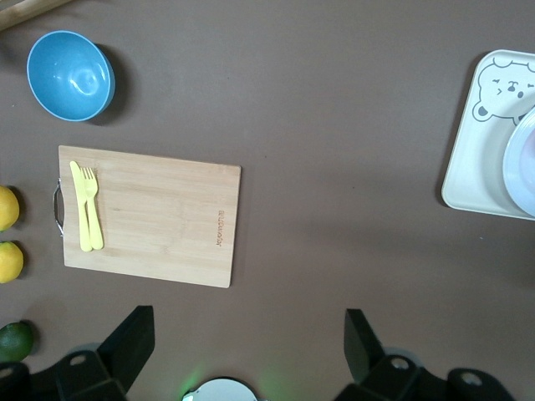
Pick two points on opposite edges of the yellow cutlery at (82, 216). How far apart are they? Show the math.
True span ≈ 16.9 cm
Endpoints: (75, 162), (87, 251)
Span in pixels = sqrt((87 - 75)^2 + (251 - 162)^2) = 90 px
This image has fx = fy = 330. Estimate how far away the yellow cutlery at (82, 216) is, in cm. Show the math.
Distance = focal length * true span / span in pixels = 330 * 16.9 / 90 = 62.0 cm
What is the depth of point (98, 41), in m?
0.543
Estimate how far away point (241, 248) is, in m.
0.622
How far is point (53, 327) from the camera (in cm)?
68.2
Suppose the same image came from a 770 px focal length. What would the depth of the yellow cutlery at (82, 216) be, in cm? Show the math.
Distance = focal length * true span / span in pixels = 770 * 16.9 / 90 = 144.6 cm
